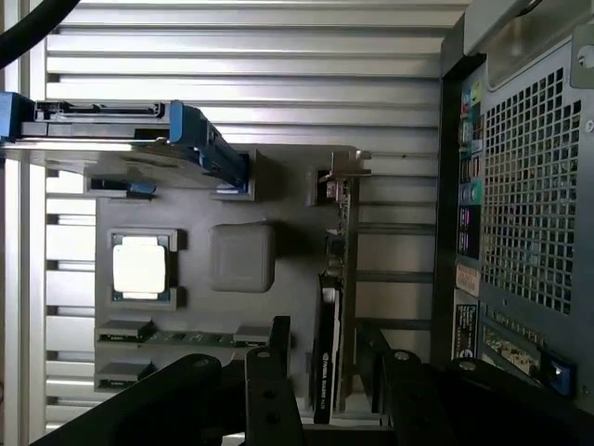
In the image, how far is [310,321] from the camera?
0.980 feet

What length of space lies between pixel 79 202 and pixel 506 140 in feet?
1.066

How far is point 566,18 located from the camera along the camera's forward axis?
182 mm

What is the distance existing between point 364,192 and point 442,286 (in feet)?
0.315

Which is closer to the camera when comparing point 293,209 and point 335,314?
point 335,314

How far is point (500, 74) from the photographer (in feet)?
0.747

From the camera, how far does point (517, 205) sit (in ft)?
0.651

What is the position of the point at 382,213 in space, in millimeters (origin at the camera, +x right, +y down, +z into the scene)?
(71, -12, 301)

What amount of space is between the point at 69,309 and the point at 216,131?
0.242 m

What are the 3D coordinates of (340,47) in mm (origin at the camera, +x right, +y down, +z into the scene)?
(36, -147, 298)

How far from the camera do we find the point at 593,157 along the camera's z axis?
0.470 feet

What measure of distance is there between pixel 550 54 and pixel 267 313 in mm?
246

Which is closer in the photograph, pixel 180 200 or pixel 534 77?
pixel 534 77

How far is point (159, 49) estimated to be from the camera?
306 mm

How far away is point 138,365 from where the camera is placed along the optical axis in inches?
11.81

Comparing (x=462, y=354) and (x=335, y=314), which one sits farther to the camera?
(x=462, y=354)

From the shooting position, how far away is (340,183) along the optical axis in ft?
0.712

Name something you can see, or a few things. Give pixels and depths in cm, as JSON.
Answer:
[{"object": "computer case", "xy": [529, 186], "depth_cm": 18.7}, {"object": "stickers", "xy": [465, 278], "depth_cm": 26.2}, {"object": "gpu", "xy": [328, 315], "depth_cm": 22.3}]
